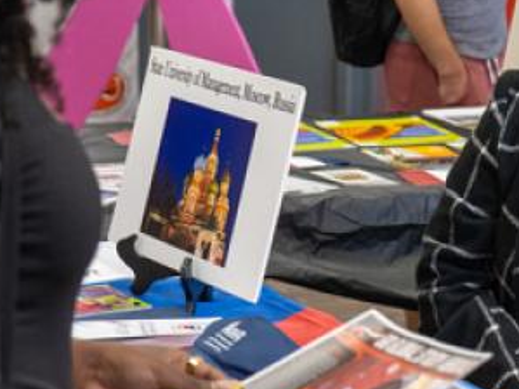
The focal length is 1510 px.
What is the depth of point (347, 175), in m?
3.205
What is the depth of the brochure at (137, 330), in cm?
221.5
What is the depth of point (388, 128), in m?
3.656
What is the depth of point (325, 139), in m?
3.578
